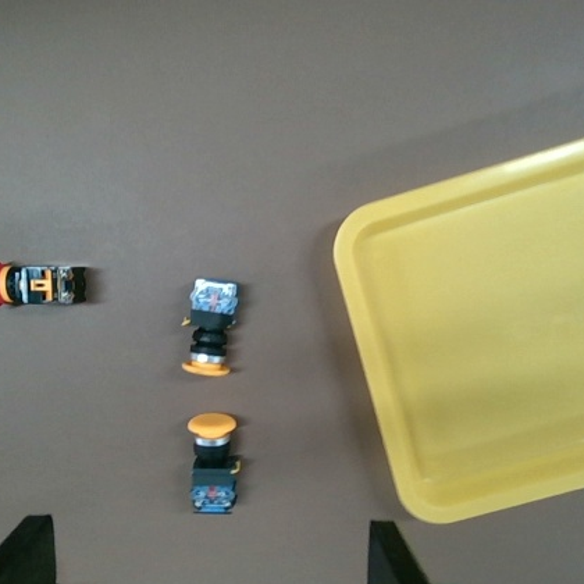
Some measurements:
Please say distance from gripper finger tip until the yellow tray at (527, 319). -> 37.0 cm
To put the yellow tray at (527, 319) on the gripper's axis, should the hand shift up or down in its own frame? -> up
